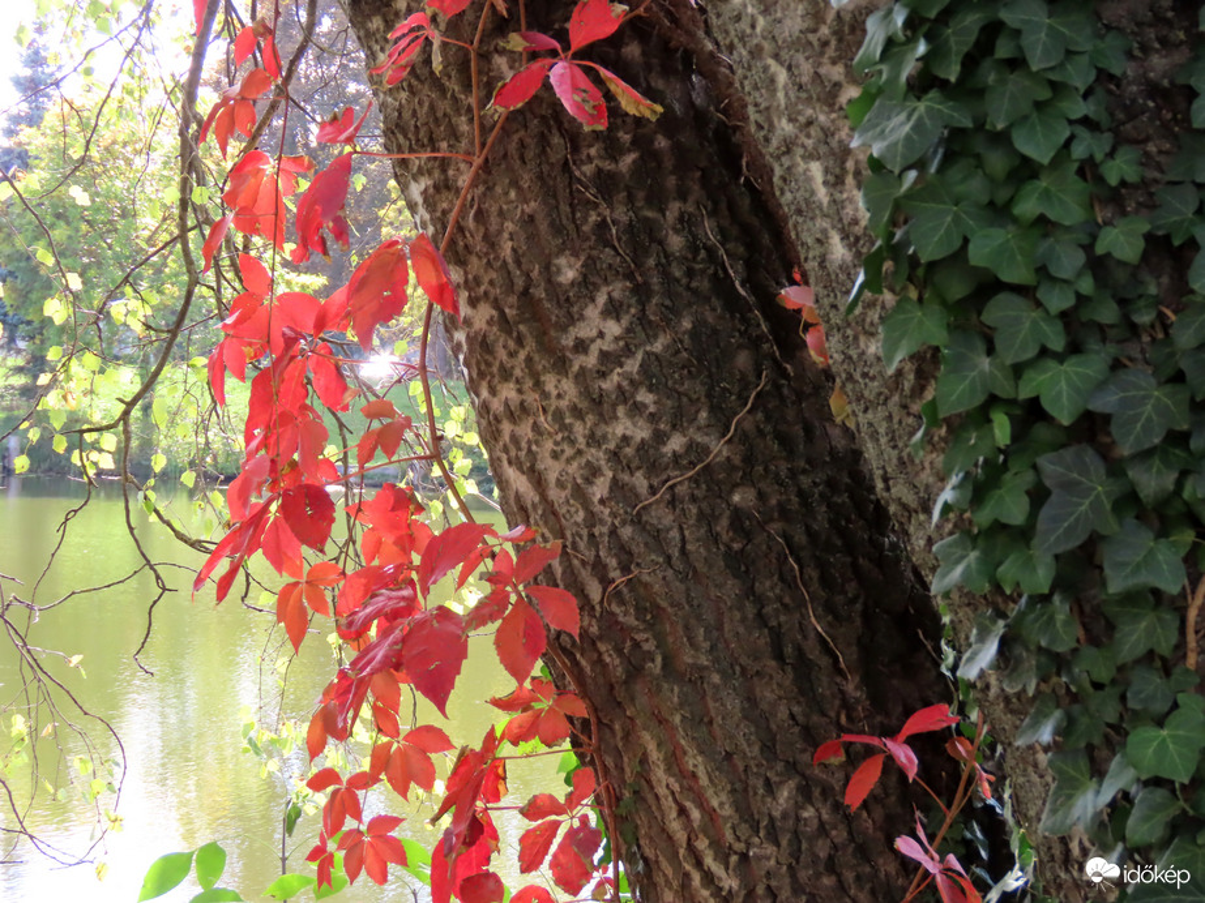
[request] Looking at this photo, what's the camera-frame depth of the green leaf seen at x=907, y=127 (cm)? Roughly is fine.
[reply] Approximately 84 centimetres.
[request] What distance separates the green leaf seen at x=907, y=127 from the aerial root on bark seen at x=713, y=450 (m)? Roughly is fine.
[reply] Approximately 0.33 metres.
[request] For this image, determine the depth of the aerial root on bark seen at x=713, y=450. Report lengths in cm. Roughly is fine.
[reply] Approximately 110 centimetres.
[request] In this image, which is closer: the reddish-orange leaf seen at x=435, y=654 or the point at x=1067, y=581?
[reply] The point at x=1067, y=581.
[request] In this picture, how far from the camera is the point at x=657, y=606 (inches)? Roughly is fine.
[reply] Approximately 44 inches.
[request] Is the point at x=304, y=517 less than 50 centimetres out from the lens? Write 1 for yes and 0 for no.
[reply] 0
